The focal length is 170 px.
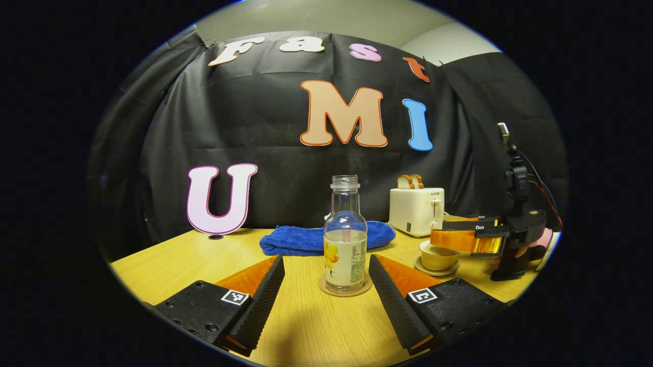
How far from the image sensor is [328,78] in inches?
21.49

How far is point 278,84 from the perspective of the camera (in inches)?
20.42

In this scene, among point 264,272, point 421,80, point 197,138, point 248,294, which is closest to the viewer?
point 248,294

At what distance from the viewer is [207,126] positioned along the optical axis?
490 millimetres

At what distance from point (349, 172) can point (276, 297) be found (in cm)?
50.3

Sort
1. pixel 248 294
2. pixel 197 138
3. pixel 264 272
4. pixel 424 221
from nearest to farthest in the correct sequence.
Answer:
pixel 248 294
pixel 264 272
pixel 424 221
pixel 197 138

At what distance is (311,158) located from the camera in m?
0.565

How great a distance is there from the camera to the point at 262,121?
0.525 m

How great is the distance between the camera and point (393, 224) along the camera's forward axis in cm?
52.4

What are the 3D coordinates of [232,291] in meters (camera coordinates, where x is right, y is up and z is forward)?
(-0.055, -0.070, 0.066)

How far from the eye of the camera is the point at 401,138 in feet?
2.012

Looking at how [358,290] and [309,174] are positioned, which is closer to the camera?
[358,290]

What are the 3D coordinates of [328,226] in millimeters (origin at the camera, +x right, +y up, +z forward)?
(4, -53, 192)

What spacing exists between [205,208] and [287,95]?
1.835ft

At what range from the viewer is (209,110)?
48.6cm

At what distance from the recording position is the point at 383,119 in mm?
601

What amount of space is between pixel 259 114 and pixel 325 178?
37.1cm

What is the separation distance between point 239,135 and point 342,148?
0.393 meters

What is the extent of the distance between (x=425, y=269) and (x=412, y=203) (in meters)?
0.254

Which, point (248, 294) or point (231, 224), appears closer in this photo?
point (248, 294)

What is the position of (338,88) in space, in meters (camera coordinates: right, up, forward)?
(0.053, 0.466, 0.557)

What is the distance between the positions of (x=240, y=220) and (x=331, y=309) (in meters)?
0.437

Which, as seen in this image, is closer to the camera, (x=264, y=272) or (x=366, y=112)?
(x=264, y=272)
